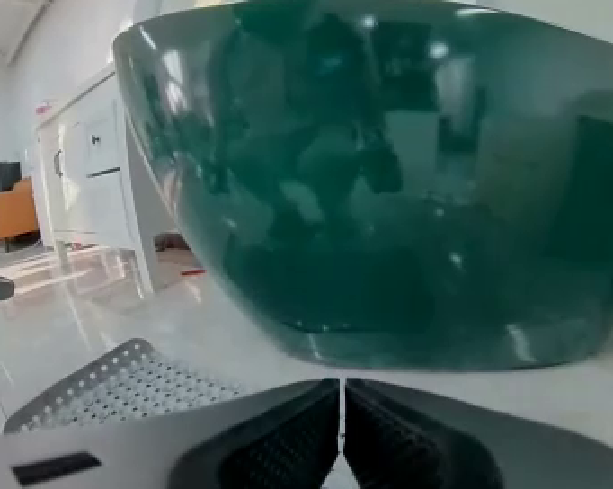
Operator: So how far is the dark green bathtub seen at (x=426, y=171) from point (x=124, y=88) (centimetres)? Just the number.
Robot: 52.3
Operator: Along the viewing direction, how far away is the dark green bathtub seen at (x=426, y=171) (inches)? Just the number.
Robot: 11.7
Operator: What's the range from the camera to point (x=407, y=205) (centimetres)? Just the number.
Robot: 31.9
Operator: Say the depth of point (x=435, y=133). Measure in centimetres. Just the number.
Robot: 27.7
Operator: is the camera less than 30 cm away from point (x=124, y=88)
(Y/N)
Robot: N
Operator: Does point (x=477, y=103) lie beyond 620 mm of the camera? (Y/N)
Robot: N
